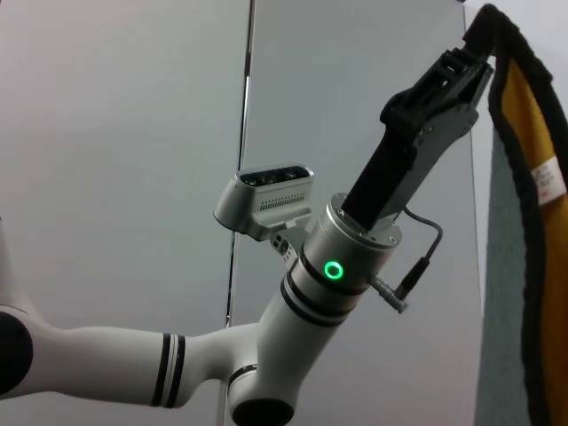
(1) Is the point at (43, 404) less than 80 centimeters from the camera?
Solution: yes
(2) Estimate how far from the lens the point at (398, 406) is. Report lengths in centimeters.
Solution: 74.4 centimeters
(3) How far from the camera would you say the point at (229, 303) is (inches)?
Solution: 28.7 inches
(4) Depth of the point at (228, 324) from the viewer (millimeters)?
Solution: 721 millimeters
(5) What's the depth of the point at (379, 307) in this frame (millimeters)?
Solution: 783 millimeters
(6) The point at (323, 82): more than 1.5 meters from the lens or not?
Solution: no
